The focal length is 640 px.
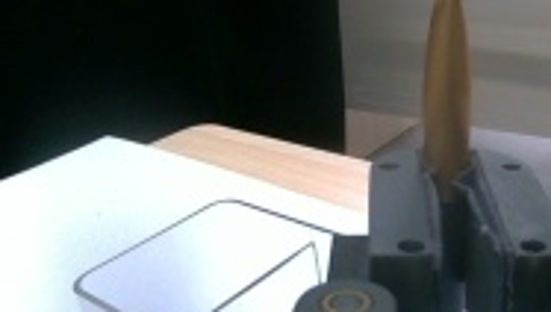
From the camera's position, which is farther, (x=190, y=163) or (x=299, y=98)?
(x=299, y=98)

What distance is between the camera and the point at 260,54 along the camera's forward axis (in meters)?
1.496

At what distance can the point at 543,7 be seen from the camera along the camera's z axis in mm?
1328

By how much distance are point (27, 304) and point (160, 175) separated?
15.9 centimetres

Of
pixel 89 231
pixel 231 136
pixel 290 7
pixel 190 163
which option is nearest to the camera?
pixel 89 231

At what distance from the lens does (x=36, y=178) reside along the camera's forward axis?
556 mm

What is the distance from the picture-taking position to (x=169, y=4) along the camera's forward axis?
157.8 cm

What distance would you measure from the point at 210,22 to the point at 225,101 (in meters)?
0.198

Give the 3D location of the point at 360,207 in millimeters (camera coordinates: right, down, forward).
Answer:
(62, 37, 454)

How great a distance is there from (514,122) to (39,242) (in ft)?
4.184

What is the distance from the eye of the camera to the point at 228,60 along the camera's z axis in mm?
1559

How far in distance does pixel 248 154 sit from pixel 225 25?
1.000 m

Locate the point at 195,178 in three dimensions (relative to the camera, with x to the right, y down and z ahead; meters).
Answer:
(-0.057, 0.017, 0.501)

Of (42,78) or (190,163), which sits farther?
(42,78)

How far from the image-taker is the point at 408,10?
5.190 feet

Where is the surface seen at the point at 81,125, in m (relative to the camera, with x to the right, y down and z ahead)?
(-0.405, -0.066, 1.462)

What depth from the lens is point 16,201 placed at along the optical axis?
51.6 centimetres

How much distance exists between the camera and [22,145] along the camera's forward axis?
1.386m

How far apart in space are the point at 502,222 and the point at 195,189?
409 millimetres

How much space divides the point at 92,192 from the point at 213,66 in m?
1.064

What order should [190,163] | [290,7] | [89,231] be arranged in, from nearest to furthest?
[89,231] < [190,163] < [290,7]

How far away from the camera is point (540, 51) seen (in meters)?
1.369
